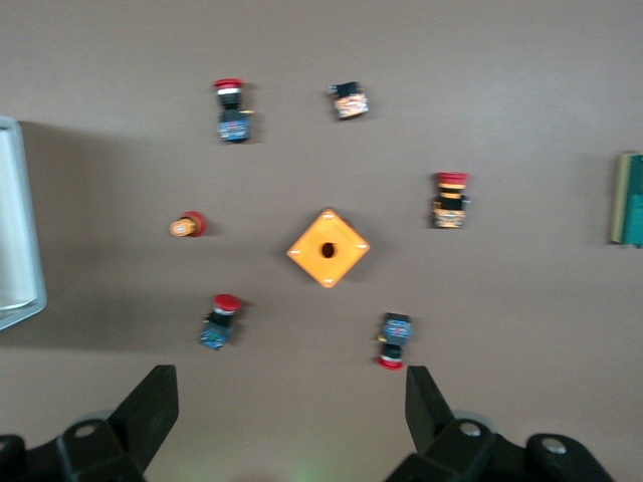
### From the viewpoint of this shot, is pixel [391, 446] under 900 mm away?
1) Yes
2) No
1

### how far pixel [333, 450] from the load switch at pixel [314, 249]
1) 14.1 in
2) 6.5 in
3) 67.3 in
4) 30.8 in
1

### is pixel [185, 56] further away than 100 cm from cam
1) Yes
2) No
2

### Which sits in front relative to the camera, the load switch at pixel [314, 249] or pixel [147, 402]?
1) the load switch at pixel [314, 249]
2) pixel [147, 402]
2

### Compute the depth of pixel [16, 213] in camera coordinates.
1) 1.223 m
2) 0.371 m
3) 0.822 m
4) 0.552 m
4

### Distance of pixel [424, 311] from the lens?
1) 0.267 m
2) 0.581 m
2

